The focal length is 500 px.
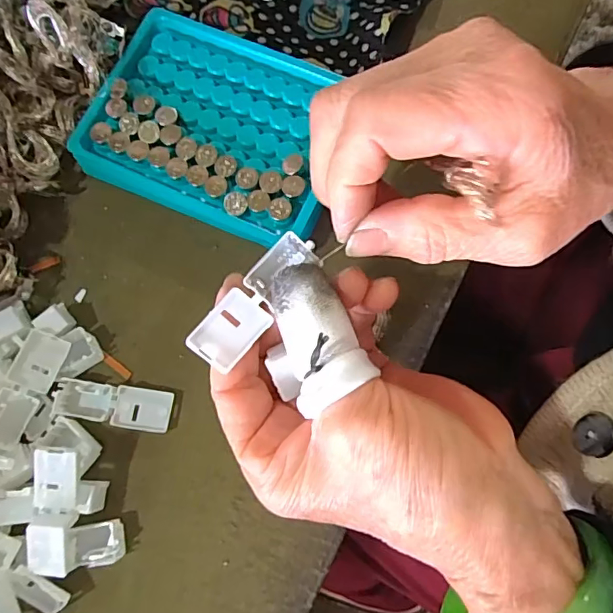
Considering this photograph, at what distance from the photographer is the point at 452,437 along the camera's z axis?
0.511 feet

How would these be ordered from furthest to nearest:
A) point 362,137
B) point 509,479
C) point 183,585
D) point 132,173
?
point 132,173
point 183,585
point 509,479
point 362,137

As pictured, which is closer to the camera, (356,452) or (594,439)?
(356,452)

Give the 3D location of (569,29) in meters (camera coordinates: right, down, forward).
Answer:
(0.149, -0.157, 0.281)

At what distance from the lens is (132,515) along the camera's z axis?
0.784ft

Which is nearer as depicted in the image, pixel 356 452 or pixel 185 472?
pixel 356 452

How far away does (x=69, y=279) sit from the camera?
0.268 meters

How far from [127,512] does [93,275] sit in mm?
123

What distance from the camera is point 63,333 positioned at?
0.246m

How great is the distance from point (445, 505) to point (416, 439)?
22 mm

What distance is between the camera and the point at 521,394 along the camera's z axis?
0.325m

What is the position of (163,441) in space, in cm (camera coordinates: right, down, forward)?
(-7.1, 6.7, 24.5)

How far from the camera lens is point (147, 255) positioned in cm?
26.9

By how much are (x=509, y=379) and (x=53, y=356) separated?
10.78 inches

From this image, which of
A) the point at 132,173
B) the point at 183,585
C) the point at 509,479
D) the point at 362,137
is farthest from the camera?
the point at 132,173

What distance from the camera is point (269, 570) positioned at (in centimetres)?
23.0

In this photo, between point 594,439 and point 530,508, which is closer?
point 530,508

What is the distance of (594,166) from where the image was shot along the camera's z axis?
6.16 inches

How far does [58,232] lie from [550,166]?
0.245 m

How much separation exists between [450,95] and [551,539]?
0.149 metres

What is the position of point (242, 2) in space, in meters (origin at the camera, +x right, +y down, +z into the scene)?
(-0.037, -0.177, 0.290)

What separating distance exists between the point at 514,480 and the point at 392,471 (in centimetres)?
4.7

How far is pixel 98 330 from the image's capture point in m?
0.260
